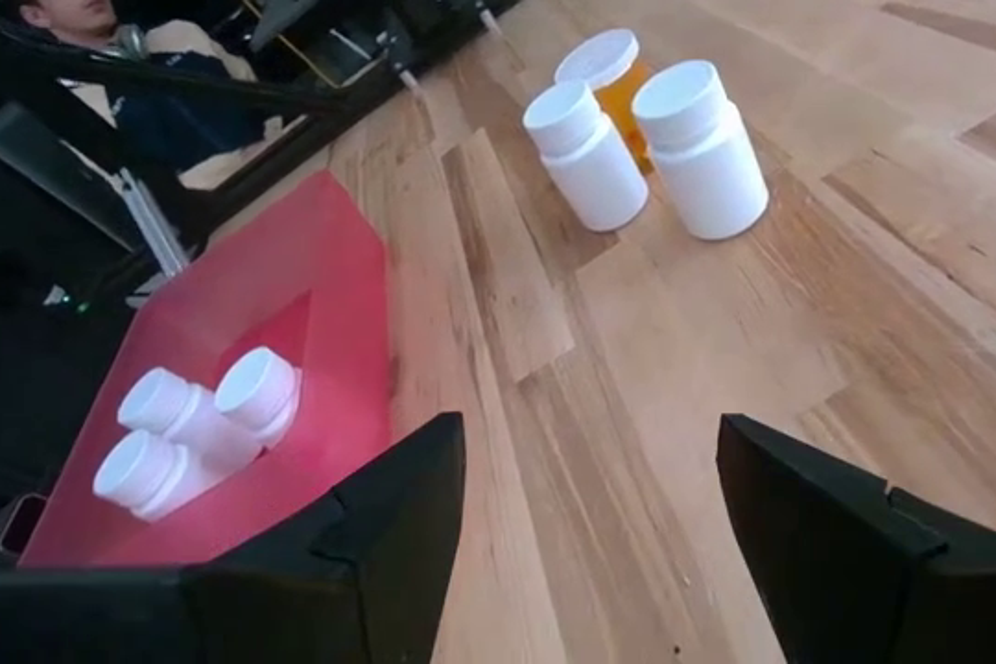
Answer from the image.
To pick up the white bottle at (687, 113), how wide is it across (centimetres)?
3.7 cm.
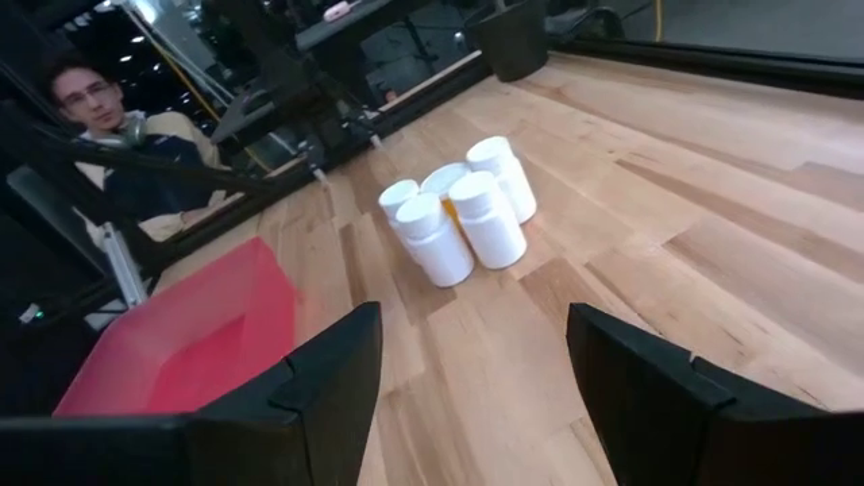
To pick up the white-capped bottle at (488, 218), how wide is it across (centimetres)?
3.7 cm.
